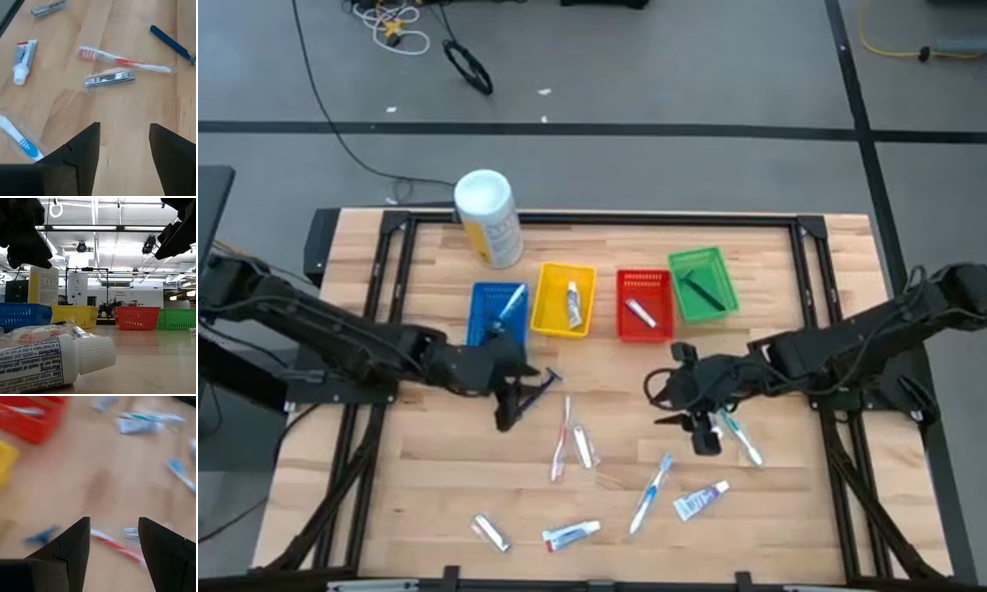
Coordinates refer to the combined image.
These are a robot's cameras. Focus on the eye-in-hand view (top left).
By how much should the gripper move forward to bring its tips level with the blue toothbrush seen at (18, 135) in inches? Reply in plain English.
Roughly 4.2 inches.
Are the gripper and the red-and-white toothbrush seen at (124, 61) aligned to within 1.4 inches? True or false?
True.
If the end effector wanted to touch the toothpaste tube seen at (24, 60), how should it shift along each of its own axes in inches? Reply in plain English.
6.1 inches left, 0.6 inches up and 7.8 inches forward to reach the toothpaste tube seen at (24, 60).
Which is closer to the hand's fingertips, the blue razor seen at (178, 46) or the metal nail clipper seen at (109, 80)? Reply in plain English.
The metal nail clipper is nearest.
right shift needed to reach the blue toothbrush seen at (18, 135)? True or false?
False.
